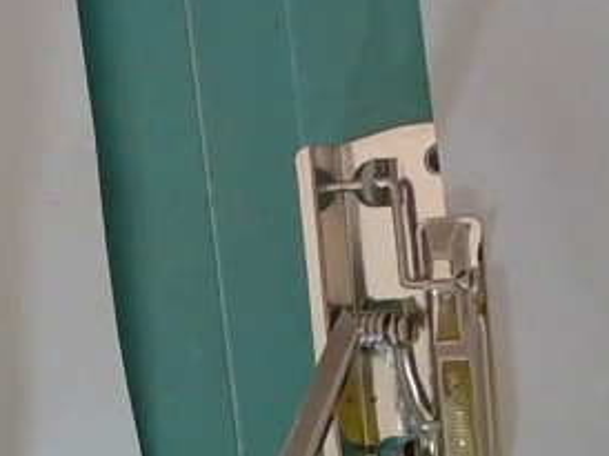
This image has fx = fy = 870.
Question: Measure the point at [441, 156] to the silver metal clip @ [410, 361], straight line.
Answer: 3.6 centimetres

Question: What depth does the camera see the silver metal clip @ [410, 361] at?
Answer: 15.0 centimetres

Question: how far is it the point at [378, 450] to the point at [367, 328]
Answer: 2.2 centimetres

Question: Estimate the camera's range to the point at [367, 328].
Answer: 15.1 centimetres

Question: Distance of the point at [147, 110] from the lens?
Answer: 16.7 centimetres

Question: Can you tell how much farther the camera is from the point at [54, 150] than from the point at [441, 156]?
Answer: 2.8 centimetres

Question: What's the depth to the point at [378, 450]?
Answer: 15.3 centimetres

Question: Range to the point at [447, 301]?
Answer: 14.8 centimetres

